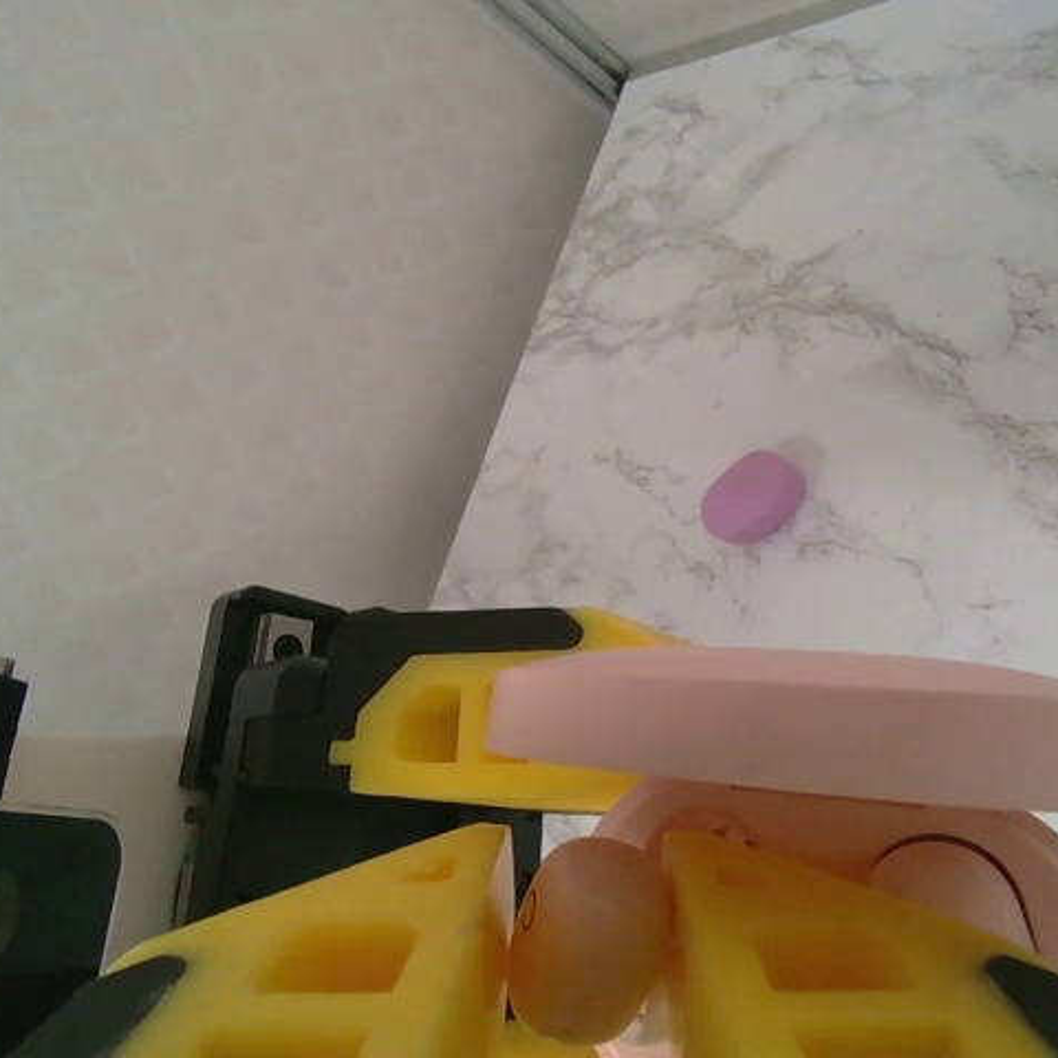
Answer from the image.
Query: If you stood beside the camera facing the same way as the lens, which side is the pink charging case located at (1028, 904) on, left or right?
Result: right
Query: Someone told to hand over the right one of the purple earbud located at (752, 494) and the peach earbud located at (585, 948), as seen in this photo, gives the purple earbud located at (752, 494). Was that wrong?
Result: no
